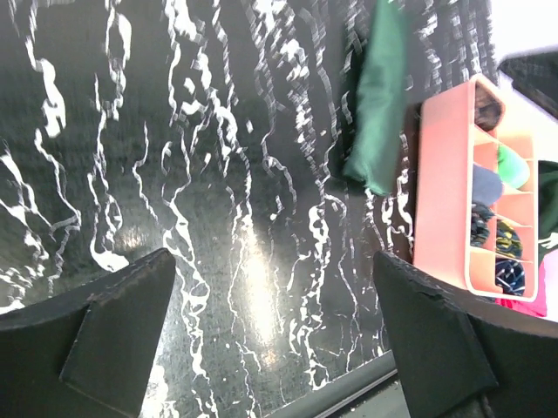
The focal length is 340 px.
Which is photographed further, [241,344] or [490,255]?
[490,255]

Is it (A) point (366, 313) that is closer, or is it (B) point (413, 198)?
(A) point (366, 313)

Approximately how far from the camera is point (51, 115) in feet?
0.81

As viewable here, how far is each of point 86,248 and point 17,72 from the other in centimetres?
13.3

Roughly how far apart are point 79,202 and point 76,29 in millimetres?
134

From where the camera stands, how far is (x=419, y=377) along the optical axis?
102 millimetres

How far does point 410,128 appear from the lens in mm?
515

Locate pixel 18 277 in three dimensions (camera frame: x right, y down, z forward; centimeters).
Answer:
(-17.8, 4.4, 22.9)

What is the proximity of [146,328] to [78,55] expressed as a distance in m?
0.24

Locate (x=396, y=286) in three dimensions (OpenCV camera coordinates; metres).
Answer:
(0.042, 0.027, 0.121)

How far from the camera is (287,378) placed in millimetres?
353

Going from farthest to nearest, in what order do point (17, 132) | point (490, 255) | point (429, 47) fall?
point (429, 47), point (490, 255), point (17, 132)

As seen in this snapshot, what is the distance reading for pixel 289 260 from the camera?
36.5cm

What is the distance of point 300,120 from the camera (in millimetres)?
386

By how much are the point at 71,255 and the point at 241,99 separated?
209 millimetres

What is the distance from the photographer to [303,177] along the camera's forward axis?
1.260 ft

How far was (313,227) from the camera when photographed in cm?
38.7

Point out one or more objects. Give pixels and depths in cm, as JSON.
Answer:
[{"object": "napkin", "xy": [381, 96], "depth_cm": 42.1}, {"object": "tray", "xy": [440, 192], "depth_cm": 47.2}]
